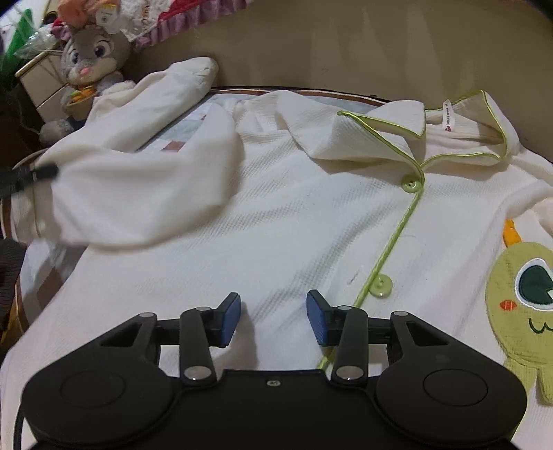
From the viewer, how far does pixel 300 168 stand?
23.5 cm

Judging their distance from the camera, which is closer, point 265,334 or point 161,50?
point 265,334

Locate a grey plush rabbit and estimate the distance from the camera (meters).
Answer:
[89,55], 0.395 meters

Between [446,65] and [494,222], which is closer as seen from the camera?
[494,222]

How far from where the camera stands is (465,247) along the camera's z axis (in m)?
0.137

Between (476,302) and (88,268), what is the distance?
1.070ft

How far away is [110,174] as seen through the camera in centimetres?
22.1

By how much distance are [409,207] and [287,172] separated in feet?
0.379

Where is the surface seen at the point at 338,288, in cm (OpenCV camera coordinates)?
(3.9, 3.0, 15.0)

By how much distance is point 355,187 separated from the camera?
0.663 ft

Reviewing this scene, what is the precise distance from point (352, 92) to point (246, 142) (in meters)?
0.210

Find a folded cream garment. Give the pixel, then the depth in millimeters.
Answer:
(152, 100), 391 millimeters

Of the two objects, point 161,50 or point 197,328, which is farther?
point 161,50

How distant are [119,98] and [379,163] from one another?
0.570 meters

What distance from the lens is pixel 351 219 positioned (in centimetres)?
18.0

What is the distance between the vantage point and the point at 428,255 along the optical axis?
14.3 cm

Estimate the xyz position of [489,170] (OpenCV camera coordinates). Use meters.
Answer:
(0.209, -0.066, 0.176)

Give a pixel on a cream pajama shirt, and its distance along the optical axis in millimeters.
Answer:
(294, 215), 200 millimeters

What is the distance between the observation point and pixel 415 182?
18.6cm

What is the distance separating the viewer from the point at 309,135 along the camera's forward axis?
0.836ft
